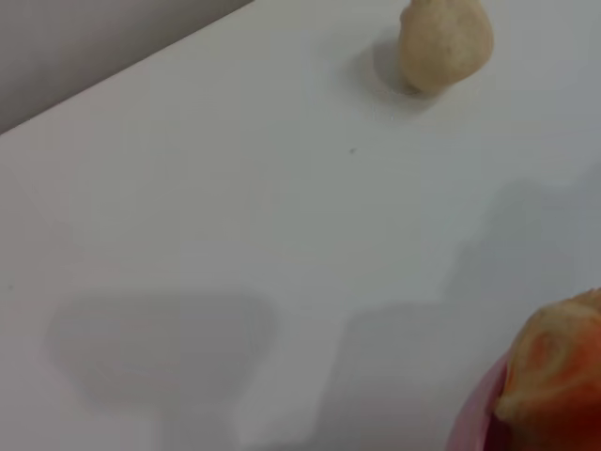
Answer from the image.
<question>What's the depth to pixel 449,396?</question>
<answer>About 0.274 m</answer>
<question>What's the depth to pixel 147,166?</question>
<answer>About 0.323 m</answer>
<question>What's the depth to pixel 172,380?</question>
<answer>About 0.267 m</answer>
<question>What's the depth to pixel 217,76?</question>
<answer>About 0.361 m</answer>
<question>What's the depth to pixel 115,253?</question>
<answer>About 0.296 m</answer>
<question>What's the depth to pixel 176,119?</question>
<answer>About 0.341 m</answer>
